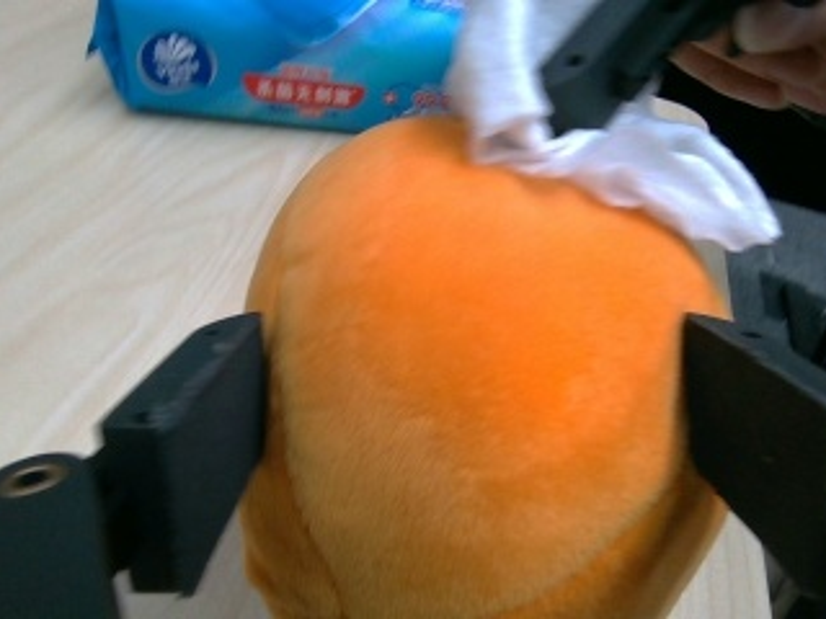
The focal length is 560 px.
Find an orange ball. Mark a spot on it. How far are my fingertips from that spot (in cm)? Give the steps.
Where the fingertips would meet: at (468, 347), depth ~ 11.4 cm
Orange ball: at (481, 359), depth ~ 7.9 cm
Ahead = object depth - fingertip depth = 7.9 - 11.4 = -3.5 cm
Right of the fingertips ~ -0.1 cm
Down from the fingertips ~ 0.0 cm
Total distance = sqrt(ahead**2 + right**2 + down**2) = sqrt((-3.5)**2 + (-0.1)**2 + 0.0**2) = 3.5 cm
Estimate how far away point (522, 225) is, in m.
0.10
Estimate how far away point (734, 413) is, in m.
0.08
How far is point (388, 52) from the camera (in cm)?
27.9
